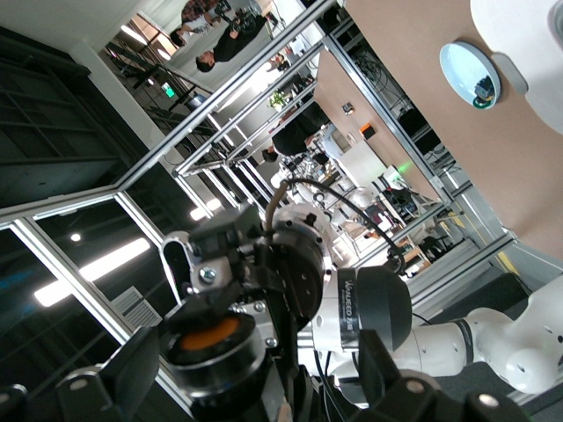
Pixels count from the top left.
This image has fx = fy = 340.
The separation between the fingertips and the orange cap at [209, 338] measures 37 mm.
